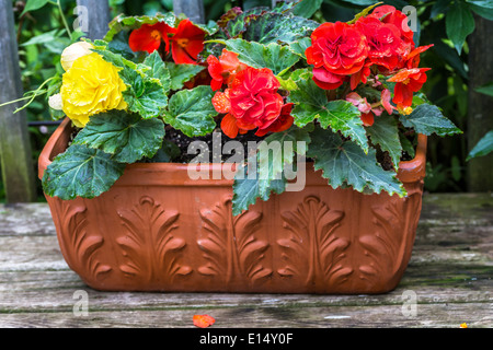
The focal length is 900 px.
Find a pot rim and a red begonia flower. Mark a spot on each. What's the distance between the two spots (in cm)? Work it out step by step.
Pot rim: at (180, 171), depth ≈ 106.3 cm
Red begonia flower: at (251, 102), depth ≈ 101.5 cm
Gap in the image plane ≈ 11.4 cm
Depth gap = 106.3 − 101.5 = 4.8 cm
Distance = √(gap in the image plane² + depth gap²) = √(11.4² + 4.8²) = 12.4 cm
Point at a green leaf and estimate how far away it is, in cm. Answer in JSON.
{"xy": [351, 164], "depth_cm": 102.4}
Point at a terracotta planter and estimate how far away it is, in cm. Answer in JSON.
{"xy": [243, 245], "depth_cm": 110.0}
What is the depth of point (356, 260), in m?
1.102
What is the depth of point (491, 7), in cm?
119.0
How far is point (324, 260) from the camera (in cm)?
110.0
